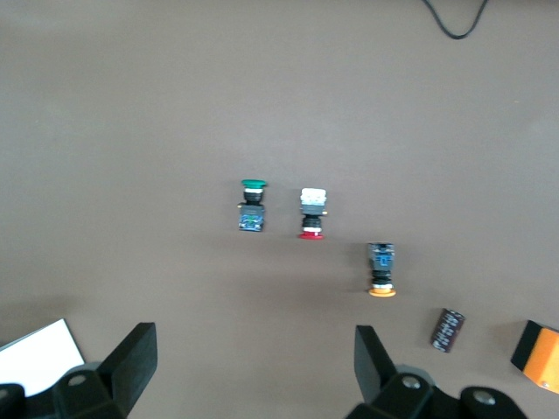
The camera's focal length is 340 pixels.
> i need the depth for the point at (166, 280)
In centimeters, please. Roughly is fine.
56
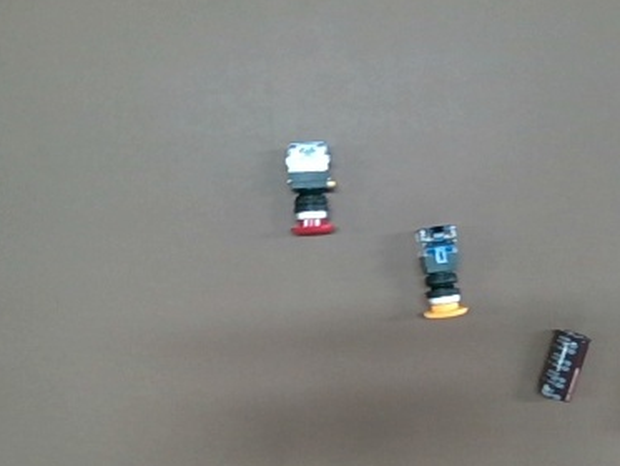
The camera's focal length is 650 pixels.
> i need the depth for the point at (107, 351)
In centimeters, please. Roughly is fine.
60
